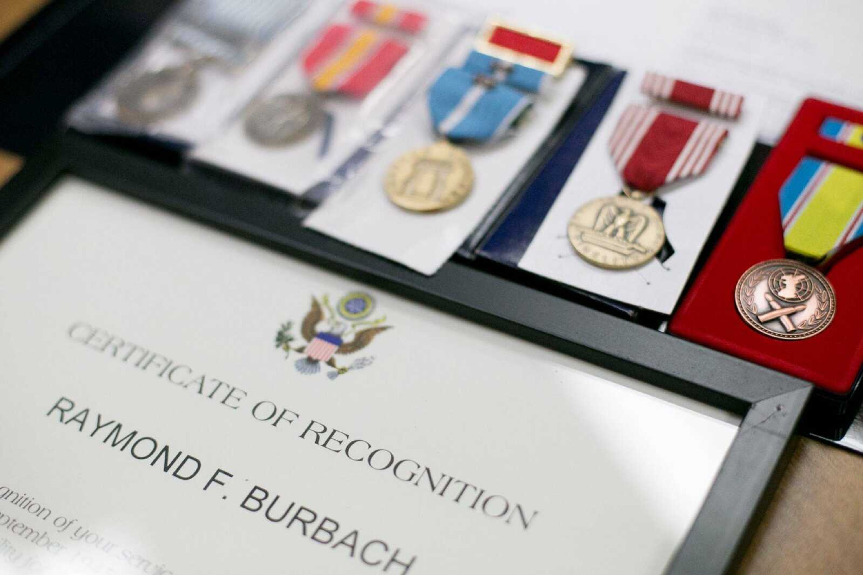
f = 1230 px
1. Edge to edge, how wide is the bronze medal disc at <785, 299>? In millimetres, please.
Just about 31 millimeters.
2. What's the camera depth reading for the medal ribbon at <662, 147>? In millimetres, please.
Somewhere near 405 millimeters.
3. the blue and white ribbon at <481, 98>, width
In millimetres, please.
Best guess: 31 millimeters.
4. What's the length of the vector from the white medal backing card at <457, 223> to the blue and white ribbon at <481, 98>? In millimetres, please.
53 millimeters or so.
